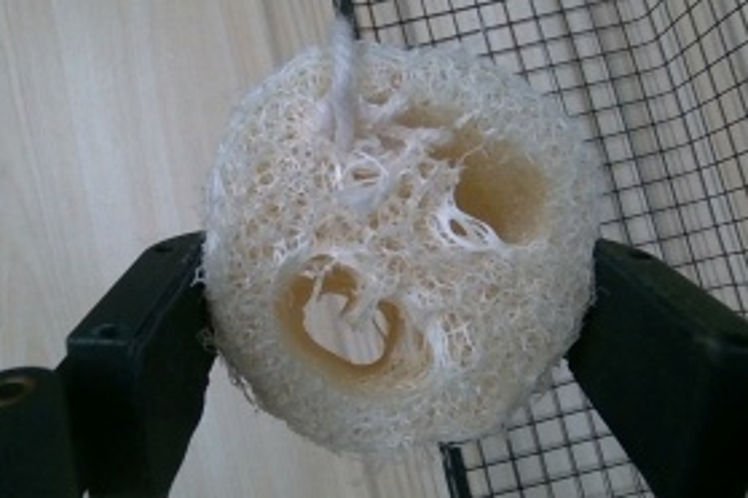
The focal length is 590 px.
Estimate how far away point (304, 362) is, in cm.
7.1
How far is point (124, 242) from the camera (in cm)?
27.5
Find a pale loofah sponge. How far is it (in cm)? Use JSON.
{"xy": [403, 226], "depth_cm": 7.0}
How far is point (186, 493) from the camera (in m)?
0.261
